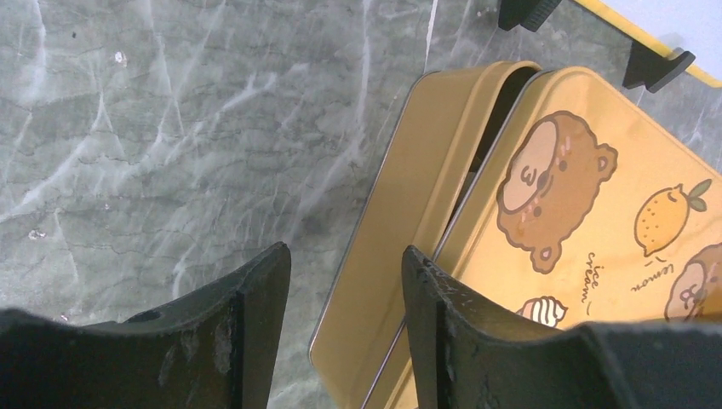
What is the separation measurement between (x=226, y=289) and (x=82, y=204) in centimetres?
8.3

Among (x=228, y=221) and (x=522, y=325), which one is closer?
(x=522, y=325)

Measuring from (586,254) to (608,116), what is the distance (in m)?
0.06

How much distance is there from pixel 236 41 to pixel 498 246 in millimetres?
132

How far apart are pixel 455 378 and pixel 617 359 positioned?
0.04 meters

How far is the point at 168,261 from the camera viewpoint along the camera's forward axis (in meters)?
0.15

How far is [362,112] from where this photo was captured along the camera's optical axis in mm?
182

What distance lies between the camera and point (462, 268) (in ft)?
0.46

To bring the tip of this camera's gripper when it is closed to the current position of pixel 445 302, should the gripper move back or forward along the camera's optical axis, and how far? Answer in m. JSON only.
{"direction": "back", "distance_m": 0.063}

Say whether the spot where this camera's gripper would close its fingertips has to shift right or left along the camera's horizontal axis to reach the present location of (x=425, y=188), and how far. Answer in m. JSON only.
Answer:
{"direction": "right", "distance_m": 0.034}

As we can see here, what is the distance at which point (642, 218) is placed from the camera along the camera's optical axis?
16.5cm

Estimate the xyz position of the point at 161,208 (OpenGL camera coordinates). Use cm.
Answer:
(-8.1, -0.1, -14.9)

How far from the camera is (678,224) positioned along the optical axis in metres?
0.17

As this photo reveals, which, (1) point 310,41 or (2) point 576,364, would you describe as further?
(1) point 310,41

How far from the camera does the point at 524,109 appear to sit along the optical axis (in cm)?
13.7

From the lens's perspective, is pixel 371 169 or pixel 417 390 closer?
pixel 417 390

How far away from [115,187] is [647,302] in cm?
24.5

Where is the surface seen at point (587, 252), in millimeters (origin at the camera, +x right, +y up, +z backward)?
(99, -20, -159)

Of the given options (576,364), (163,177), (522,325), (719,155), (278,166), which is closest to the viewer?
(576,364)

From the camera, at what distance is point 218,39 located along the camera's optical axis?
0.14 m

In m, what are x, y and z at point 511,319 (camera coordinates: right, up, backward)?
(0.031, -0.023, -0.076)

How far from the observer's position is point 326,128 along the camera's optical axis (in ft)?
0.57

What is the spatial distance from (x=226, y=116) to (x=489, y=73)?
109 millimetres

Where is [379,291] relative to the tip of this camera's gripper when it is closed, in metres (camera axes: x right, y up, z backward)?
(0.015, -0.021, -0.017)

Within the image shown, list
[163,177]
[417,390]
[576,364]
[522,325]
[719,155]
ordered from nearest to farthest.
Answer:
[576,364]
[522,325]
[417,390]
[163,177]
[719,155]

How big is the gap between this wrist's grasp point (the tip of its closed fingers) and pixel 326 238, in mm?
40

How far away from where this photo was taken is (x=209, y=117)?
0.15m
